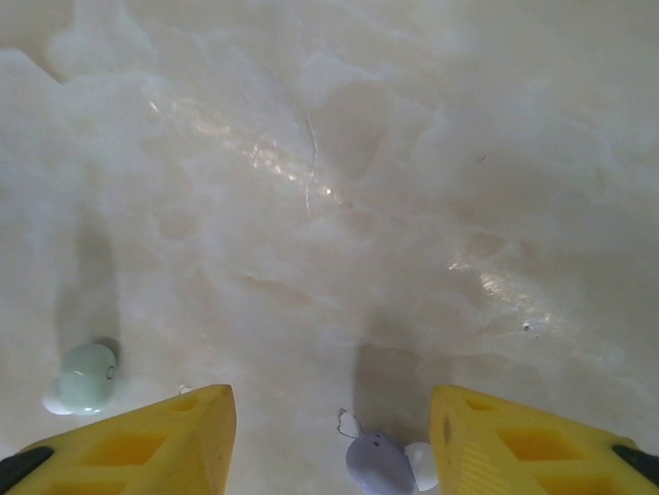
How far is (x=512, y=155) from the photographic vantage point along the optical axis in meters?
0.108

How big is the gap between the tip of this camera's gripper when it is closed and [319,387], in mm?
31

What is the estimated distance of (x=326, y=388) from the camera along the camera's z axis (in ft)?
0.403

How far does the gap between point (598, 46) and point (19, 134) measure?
0.167 m

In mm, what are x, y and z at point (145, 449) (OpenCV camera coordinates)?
(-32, 35, 71)

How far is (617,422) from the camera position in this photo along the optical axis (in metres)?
0.113

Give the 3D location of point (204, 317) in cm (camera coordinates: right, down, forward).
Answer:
(-3.9, 2.0, 12.5)

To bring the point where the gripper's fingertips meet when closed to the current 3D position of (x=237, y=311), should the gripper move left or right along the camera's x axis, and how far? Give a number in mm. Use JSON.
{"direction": "left", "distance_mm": 29}

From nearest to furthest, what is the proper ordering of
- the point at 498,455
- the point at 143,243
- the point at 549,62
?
the point at 498,455 < the point at 549,62 < the point at 143,243

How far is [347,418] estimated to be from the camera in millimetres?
123

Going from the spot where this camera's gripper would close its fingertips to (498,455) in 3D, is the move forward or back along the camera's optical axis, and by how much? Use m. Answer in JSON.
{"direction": "back", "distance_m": 0.032}

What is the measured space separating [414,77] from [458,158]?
25 millimetres

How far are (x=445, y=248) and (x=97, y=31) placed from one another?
0.389 ft

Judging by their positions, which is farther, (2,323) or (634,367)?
(2,323)

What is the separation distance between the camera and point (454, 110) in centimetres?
10.8

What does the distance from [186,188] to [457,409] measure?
94mm

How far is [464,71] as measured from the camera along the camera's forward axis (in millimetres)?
106

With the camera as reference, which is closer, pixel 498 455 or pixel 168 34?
pixel 498 455

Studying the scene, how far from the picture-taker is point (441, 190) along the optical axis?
0.365 feet

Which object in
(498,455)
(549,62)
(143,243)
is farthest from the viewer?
(143,243)

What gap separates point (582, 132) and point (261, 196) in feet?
0.289

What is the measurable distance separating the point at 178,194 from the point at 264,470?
9.1cm

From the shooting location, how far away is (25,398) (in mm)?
137

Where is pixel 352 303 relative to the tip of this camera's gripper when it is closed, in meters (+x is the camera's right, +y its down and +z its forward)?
(0.006, -0.020, 0.025)

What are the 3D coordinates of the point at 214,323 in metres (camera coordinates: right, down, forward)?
(-0.035, 0.022, 0.125)

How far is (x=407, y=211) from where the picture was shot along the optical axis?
0.113 m
